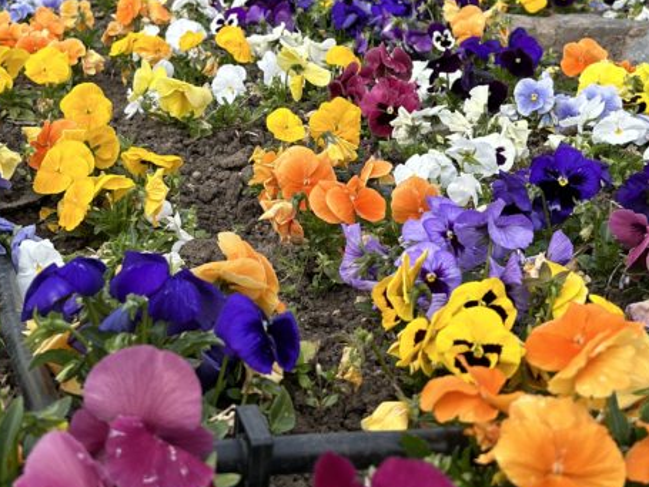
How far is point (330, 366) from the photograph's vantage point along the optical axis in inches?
73.9

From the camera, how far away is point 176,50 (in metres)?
3.48

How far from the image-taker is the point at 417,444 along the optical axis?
4.45 feet

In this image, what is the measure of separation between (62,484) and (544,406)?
55 centimetres

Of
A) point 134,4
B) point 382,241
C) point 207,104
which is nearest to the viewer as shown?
point 382,241

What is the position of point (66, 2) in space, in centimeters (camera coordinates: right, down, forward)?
(-109, -101, 432)

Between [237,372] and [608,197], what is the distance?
3.92ft

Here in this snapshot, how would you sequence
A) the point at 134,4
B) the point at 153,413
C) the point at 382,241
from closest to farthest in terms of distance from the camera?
the point at 153,413
the point at 382,241
the point at 134,4

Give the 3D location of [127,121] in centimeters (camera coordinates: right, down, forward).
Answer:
(-60, -37, 320)

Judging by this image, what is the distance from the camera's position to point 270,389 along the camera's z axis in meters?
1.58

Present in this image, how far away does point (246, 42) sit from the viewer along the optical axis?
10.7 feet

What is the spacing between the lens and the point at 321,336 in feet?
6.49

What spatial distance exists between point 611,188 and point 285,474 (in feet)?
4.31

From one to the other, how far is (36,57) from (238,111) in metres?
0.62

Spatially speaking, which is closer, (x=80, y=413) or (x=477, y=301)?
(x=80, y=413)

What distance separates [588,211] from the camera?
2.22 metres

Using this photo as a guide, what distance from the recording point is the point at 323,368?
1.87 m

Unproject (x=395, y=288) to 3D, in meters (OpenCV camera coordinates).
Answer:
(0.12, 0.07, 1.76)

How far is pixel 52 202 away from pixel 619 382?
4.95 ft

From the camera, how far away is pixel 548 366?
55.5 inches

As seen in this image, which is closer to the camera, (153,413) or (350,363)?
(153,413)

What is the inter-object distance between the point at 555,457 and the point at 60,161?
1.28 meters

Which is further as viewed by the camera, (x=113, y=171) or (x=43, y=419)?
(x=113, y=171)
